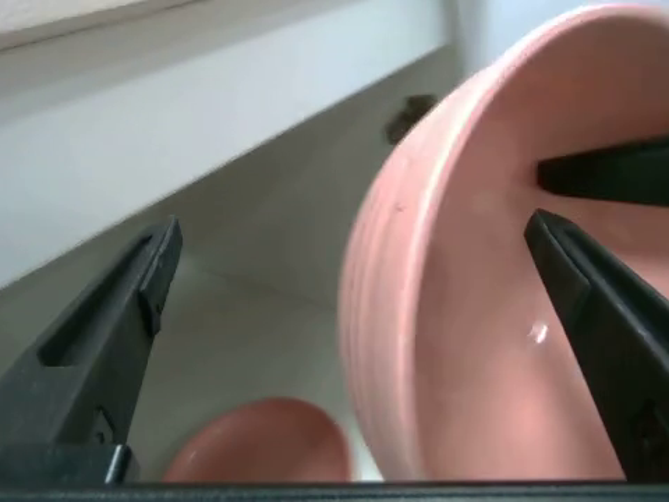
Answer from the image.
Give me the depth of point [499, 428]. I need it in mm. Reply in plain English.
The camera sees point [499, 428] at a depth of 164 mm.
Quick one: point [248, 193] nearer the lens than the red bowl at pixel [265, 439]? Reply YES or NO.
NO
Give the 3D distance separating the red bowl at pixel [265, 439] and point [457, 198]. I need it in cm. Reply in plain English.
The distance of the red bowl at pixel [265, 439] from point [457, 198] is about 30.6 cm.
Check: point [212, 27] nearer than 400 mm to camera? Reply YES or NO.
YES
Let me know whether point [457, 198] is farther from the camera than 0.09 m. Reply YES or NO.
YES
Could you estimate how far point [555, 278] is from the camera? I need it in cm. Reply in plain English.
The estimated depth of point [555, 278] from the camera is 12.1 cm.
